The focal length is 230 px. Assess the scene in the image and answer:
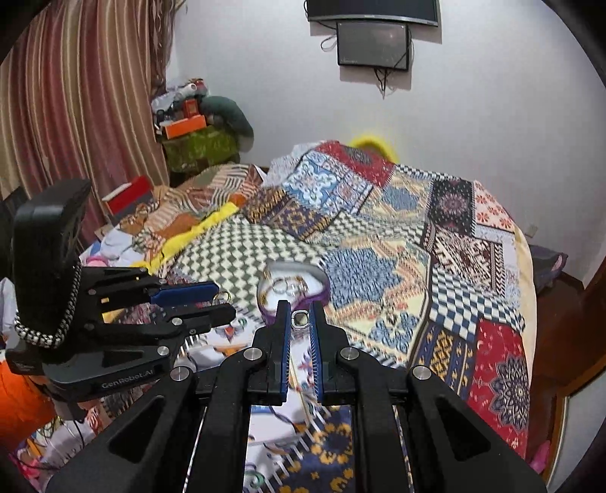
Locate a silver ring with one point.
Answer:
(301, 319)

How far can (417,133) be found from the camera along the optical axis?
1088 millimetres

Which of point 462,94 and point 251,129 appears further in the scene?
point 251,129

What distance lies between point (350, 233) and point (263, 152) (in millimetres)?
1460

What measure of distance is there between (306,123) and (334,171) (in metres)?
0.989

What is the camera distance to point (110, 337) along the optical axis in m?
0.097

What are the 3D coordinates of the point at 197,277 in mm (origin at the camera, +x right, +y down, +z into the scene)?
(-171, 47, 382)

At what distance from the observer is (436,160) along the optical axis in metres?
1.123

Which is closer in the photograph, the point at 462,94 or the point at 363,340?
the point at 363,340

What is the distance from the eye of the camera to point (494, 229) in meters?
0.451

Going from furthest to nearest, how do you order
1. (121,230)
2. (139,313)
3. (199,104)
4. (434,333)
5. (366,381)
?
(199,104) → (121,230) → (139,313) → (434,333) → (366,381)

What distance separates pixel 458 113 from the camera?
34.63 inches

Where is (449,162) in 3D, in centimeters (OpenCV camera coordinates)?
(90.1, -51.7, 108.1)

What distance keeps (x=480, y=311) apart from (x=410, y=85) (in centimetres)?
124.5

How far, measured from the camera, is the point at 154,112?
4.435 feet

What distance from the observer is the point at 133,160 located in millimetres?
1394

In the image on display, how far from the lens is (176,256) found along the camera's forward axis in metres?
0.443

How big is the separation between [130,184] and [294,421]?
4.316ft
